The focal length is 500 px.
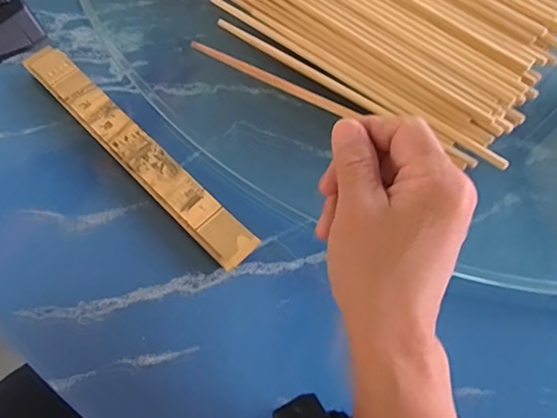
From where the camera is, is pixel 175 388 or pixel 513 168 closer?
pixel 175 388

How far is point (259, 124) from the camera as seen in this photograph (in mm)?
460

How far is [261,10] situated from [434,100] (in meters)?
0.18

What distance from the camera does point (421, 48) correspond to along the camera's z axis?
0.46 metres

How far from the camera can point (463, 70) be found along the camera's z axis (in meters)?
0.45

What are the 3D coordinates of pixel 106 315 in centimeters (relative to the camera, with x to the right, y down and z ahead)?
(-13.2, 8.2, 37.6)

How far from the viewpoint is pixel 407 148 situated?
0.28m

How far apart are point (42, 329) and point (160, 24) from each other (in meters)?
0.31

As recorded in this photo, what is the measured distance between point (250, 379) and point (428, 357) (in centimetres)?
14.7

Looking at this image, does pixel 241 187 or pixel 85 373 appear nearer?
pixel 85 373

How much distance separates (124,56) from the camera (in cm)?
47.2

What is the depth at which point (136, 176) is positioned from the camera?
1.344 feet

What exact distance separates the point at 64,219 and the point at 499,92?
0.38 metres

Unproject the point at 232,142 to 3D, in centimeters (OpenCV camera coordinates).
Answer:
(-4.2, -6.0, 45.1)

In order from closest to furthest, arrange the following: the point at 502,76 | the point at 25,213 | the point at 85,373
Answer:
1. the point at 85,373
2. the point at 25,213
3. the point at 502,76

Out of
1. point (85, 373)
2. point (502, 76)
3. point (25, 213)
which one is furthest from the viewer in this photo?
point (502, 76)

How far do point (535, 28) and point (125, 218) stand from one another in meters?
0.39

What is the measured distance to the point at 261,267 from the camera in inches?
16.12

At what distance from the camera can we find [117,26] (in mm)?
484

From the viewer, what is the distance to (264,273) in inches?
16.04

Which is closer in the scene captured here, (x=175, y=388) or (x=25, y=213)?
(x=175, y=388)

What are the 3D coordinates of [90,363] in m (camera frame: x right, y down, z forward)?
(-0.138, 0.114, 0.361)

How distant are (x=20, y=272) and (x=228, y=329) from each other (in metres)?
0.17
